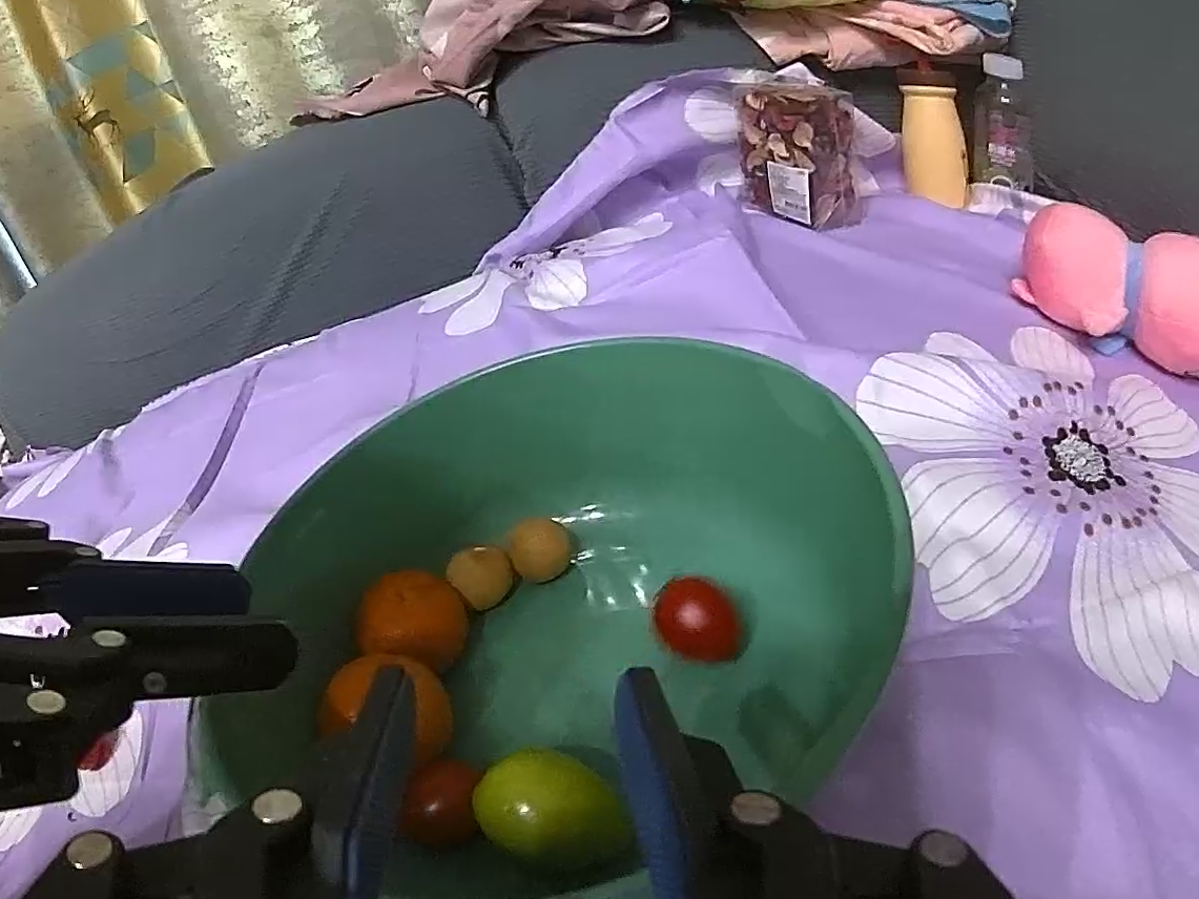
Input: Not the length, the width: how wide is the bright red tomato @ 694,615? Roughly is fine.
Output: Best guess: 3 centimeters.
Input: Give me the depth of the green fruit @ 542,806. Roughly is fine.
Output: It's 16 centimeters away.
